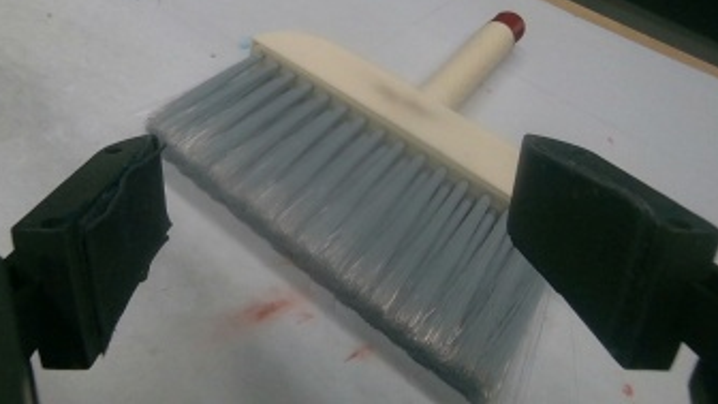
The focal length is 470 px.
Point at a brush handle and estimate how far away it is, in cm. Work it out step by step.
Pixel: (454, 82)
Opposite edges: (462, 45), (488, 71)
Span in pixels = sqrt((488 - 462)^2 + (71 - 45)^2) = 37 px
Physical span: about 2.0 cm
Depth = focal length * physical span / span in pixels = 470 * 2.0 / 37 = 25.4 cm
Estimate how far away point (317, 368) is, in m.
0.14
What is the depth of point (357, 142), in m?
0.19
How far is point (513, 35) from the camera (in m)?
0.29
